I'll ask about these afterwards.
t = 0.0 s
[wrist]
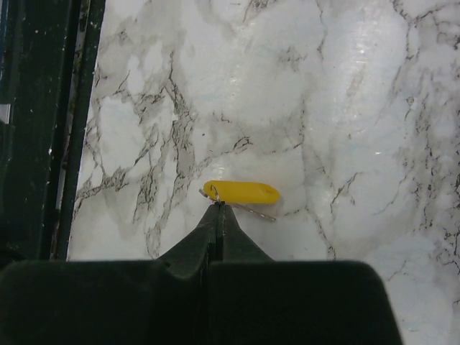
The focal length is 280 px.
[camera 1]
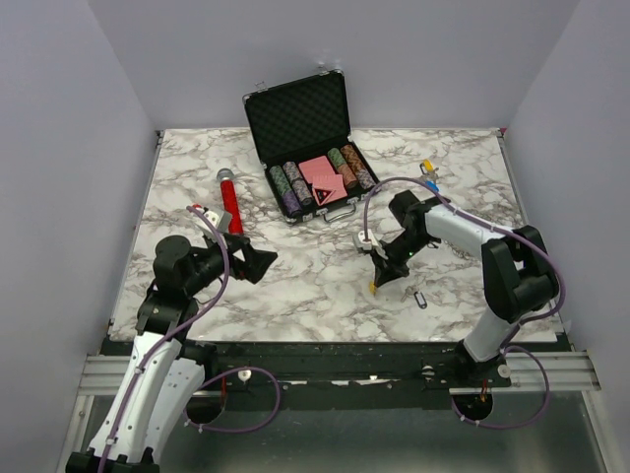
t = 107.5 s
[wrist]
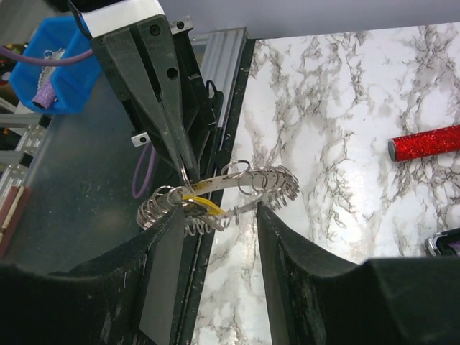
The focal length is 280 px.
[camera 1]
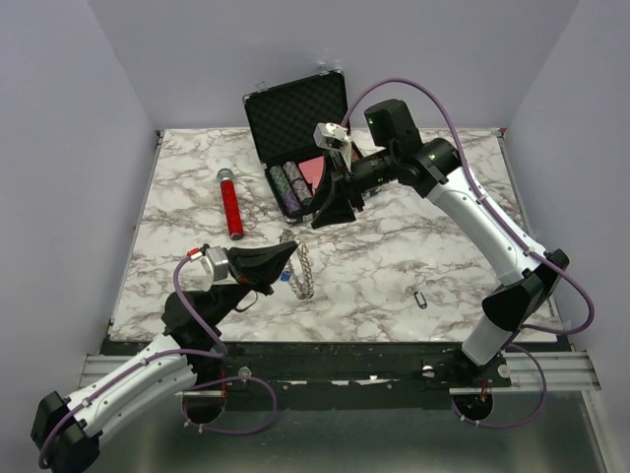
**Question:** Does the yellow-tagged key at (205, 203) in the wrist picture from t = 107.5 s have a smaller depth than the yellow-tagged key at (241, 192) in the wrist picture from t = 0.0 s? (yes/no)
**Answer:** No

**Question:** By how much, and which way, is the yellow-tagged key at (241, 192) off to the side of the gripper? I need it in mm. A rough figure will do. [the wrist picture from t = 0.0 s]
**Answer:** right 12

